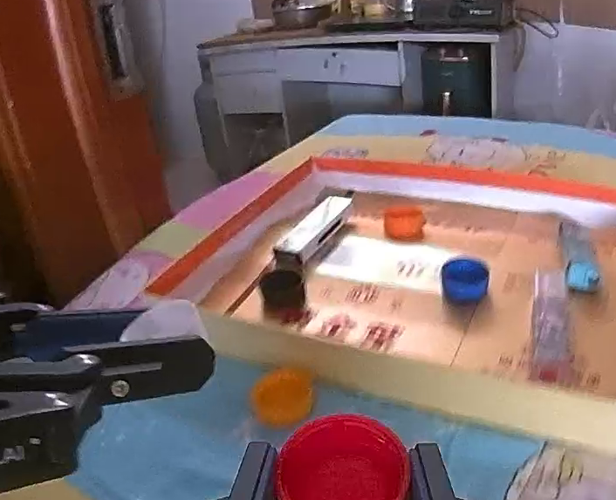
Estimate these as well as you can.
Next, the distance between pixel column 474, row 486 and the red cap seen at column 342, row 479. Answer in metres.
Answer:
0.119
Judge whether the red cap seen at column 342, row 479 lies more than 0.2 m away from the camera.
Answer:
no
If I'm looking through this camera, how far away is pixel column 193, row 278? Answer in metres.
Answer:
0.365
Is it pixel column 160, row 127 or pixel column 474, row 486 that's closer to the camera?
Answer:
pixel column 474, row 486
